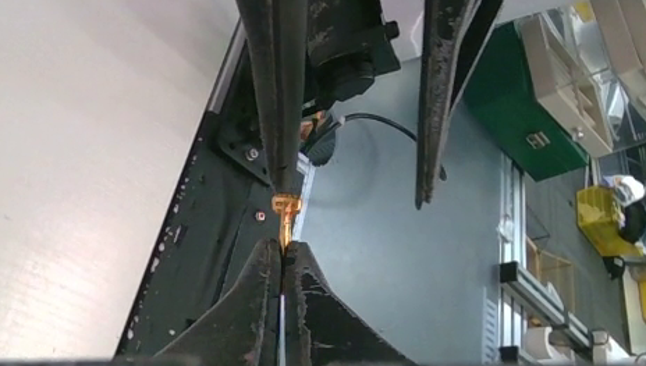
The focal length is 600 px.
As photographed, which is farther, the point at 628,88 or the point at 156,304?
the point at 628,88

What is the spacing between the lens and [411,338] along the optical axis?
0.645 meters

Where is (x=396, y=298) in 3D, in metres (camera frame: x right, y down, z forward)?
(0.076, 0.123, 0.640)

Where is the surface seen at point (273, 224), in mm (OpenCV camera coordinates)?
(-44, 37, 523)

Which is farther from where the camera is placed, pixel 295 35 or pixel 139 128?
pixel 139 128

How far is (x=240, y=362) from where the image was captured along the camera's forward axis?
74 millimetres

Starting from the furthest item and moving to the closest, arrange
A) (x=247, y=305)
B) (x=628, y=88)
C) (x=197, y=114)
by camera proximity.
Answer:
(x=628, y=88) → (x=197, y=114) → (x=247, y=305)

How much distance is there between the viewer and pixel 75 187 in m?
0.390

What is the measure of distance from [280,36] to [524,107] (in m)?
0.805

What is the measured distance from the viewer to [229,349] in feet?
0.259

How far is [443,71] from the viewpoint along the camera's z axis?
146 mm

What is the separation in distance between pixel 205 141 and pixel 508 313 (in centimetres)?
54.1

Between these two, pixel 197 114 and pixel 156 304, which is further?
pixel 197 114

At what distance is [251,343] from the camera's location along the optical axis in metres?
0.081

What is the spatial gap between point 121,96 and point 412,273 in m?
0.385

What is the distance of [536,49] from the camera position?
2.870ft

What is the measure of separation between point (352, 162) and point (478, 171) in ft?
1.018

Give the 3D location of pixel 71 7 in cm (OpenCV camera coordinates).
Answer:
(-18.3, -12.8, 42.3)

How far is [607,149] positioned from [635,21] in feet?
0.665

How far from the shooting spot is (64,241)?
1.229 ft

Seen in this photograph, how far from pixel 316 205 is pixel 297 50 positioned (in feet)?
1.371

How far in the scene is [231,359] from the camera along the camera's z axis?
0.245 ft

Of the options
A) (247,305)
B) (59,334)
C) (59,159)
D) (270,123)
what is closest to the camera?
(247,305)
